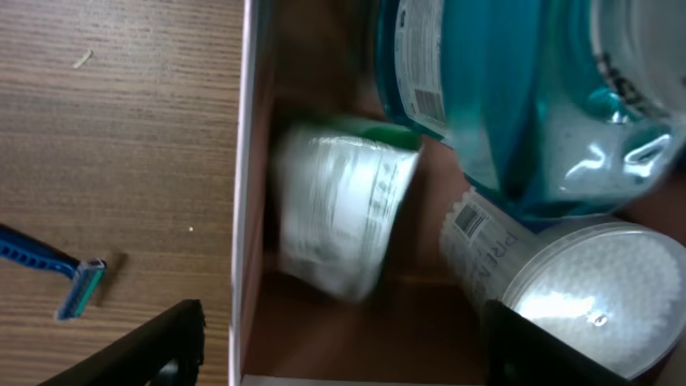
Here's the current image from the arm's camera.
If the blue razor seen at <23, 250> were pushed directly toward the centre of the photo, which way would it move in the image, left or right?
right
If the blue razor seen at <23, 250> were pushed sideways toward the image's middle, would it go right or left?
right
